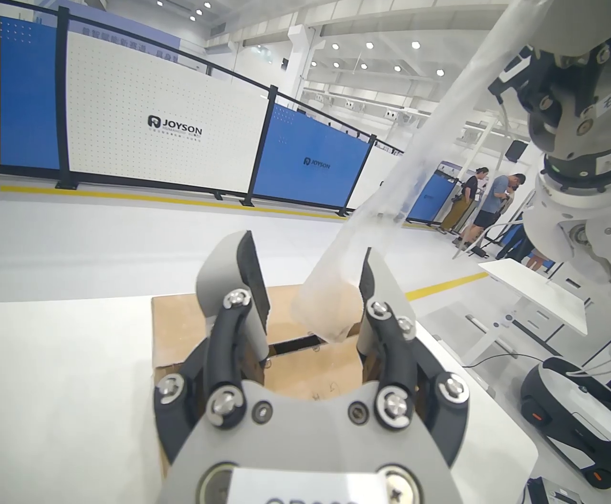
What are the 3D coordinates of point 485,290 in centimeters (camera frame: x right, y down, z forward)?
(221.7, 49.3, 284.7)

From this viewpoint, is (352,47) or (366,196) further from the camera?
(352,47)

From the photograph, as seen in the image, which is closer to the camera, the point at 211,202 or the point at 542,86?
the point at 542,86

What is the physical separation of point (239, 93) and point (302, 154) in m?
0.866

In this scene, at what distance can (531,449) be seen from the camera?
1.366 ft

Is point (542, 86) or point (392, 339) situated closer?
point (392, 339)

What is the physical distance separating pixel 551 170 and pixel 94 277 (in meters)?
1.679

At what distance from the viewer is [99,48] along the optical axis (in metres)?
1.330

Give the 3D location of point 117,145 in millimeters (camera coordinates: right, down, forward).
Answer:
(-1519, -830, 1693)

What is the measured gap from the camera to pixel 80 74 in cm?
135.2

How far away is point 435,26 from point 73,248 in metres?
6.132

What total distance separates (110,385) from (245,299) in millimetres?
376

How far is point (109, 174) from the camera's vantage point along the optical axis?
1776 mm

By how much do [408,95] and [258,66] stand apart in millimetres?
3910

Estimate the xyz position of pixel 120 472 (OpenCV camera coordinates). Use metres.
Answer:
(-0.220, 0.253, 0.234)

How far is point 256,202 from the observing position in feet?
8.847

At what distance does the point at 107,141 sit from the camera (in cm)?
164.4

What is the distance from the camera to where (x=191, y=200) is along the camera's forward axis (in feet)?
7.130

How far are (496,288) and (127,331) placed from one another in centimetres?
392.3

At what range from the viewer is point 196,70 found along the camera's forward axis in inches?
66.36

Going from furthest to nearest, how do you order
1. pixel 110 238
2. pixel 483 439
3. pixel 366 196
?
pixel 366 196 > pixel 110 238 > pixel 483 439

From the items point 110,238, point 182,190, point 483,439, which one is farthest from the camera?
point 182,190

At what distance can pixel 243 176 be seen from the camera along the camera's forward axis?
7.804 ft
